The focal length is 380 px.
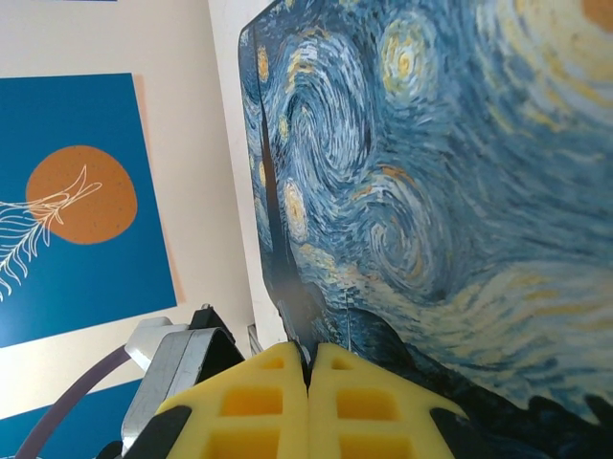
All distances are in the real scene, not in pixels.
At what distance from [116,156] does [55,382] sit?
405 mm

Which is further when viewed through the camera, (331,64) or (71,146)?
(71,146)

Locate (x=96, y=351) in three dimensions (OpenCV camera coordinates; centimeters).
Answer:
(-36.9, 21.6, 66.1)

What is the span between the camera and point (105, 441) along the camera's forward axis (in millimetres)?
668

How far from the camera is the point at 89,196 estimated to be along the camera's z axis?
0.620 meters

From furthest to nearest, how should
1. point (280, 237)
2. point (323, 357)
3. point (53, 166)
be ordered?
point (53, 166)
point (280, 237)
point (323, 357)

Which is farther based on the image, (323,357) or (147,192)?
(147,192)

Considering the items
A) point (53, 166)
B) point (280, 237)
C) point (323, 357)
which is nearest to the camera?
point (323, 357)

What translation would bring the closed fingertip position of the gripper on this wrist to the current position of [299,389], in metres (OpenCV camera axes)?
(-0.002, -0.004, -0.025)

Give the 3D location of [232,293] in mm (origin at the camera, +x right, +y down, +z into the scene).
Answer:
(-142, 125, 737)

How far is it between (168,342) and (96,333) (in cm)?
62.4

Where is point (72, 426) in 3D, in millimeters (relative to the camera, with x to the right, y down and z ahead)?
(-404, 342, 647)

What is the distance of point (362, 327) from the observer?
0.103m

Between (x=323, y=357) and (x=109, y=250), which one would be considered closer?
(x=323, y=357)

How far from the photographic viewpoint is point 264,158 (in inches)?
5.99

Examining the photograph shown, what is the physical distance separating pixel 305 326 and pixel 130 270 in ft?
1.984

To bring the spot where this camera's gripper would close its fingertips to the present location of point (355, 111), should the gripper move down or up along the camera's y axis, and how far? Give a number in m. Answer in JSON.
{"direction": "up", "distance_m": 0.062}

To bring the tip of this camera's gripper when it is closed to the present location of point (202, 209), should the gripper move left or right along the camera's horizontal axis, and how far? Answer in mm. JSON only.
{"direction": "left", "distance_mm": 189}

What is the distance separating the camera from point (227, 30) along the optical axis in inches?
18.83

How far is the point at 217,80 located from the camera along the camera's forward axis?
0.661 meters

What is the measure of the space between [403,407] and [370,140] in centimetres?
5.7

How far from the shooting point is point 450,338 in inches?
2.94

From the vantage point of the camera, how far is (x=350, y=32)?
0.288 feet

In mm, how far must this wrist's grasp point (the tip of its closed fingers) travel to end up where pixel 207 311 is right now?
70

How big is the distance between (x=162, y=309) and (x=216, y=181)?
10.12 inches

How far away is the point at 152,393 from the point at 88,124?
610 mm

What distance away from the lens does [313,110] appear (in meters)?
0.110
